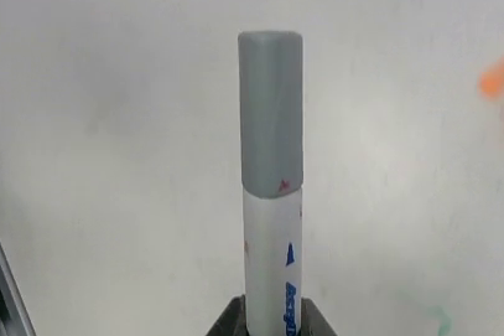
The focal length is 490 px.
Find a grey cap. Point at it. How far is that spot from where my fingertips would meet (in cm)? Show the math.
Where the fingertips would meet: pixel (273, 287), depth ≈ 14.9 cm
Grey cap: pixel (270, 53), depth ≈ 8.5 cm
Ahead = object depth - fingertip depth = 8.5 - 14.9 = -6.4 cm
Right of the fingertips ≈ 0.0 cm
Down from the fingertips ≈ -4.8 cm
Total distance = sqrt(ahead^2 + right^2 + down^2) = sqrt((-6.4)^2 + 0.0^2 + (-4.8)^2) = 8.0 cm
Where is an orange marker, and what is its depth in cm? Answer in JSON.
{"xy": [498, 78], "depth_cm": 29.2}
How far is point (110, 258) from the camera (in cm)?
35.7
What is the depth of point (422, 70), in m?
0.312
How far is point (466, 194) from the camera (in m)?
0.279
